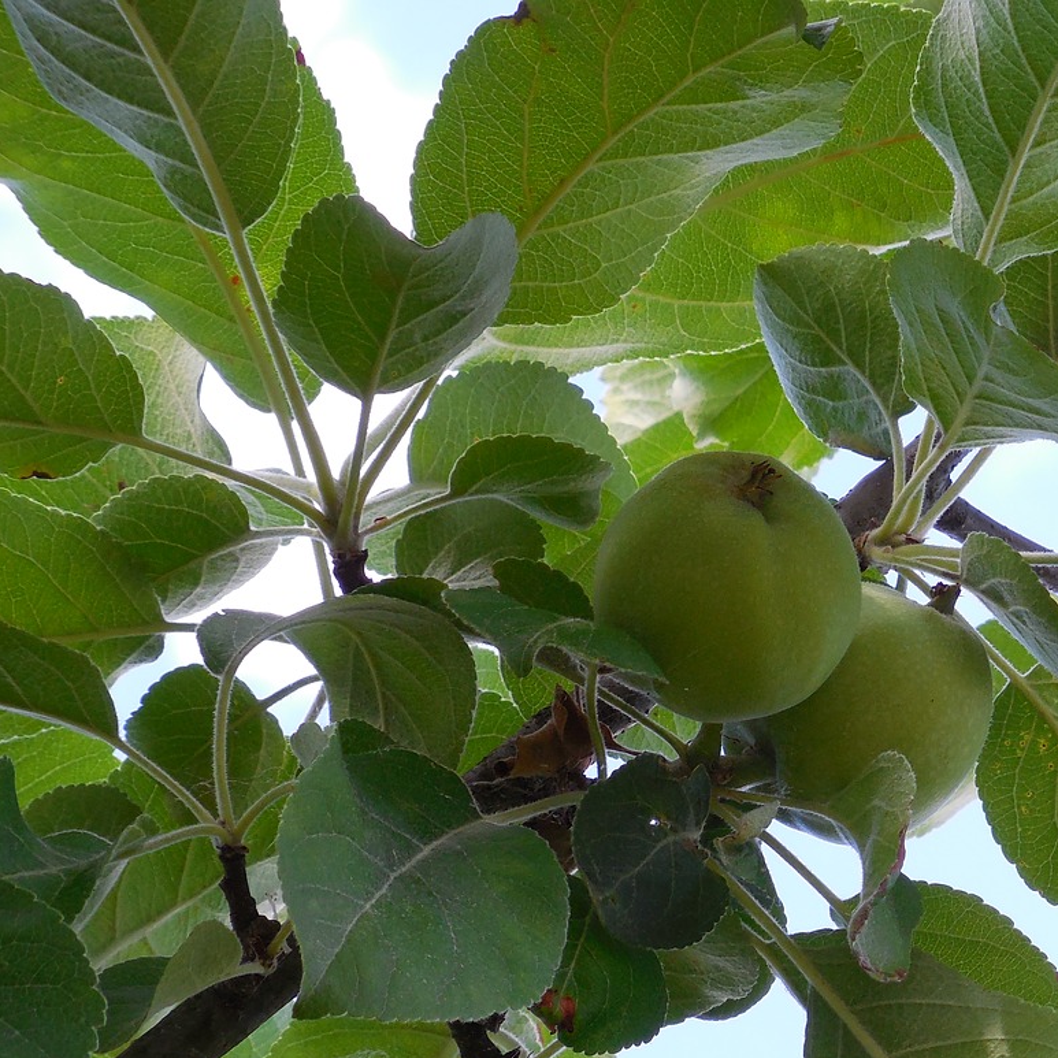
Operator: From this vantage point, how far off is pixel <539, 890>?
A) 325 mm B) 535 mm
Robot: A
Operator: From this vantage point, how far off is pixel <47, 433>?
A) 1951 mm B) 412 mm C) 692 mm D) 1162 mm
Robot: B
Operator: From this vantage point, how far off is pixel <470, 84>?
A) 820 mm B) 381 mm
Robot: B
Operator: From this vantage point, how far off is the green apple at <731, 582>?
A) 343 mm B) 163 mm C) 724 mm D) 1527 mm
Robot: A
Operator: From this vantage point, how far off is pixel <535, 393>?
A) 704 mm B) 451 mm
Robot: B
